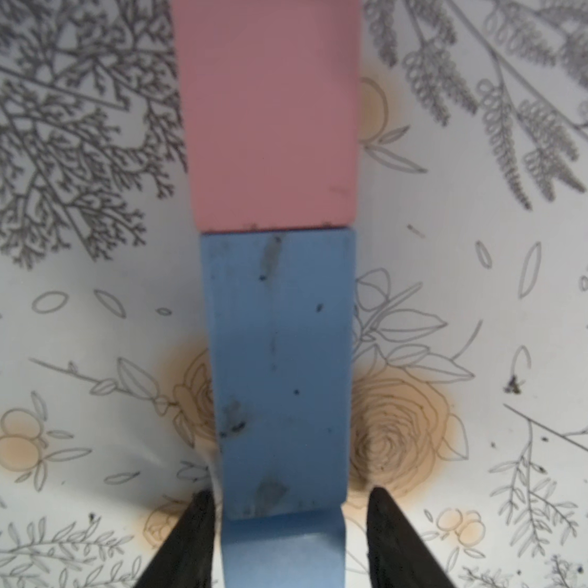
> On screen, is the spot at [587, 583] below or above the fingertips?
below
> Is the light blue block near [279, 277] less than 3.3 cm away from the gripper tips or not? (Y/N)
N
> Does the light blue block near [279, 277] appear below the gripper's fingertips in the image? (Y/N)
N
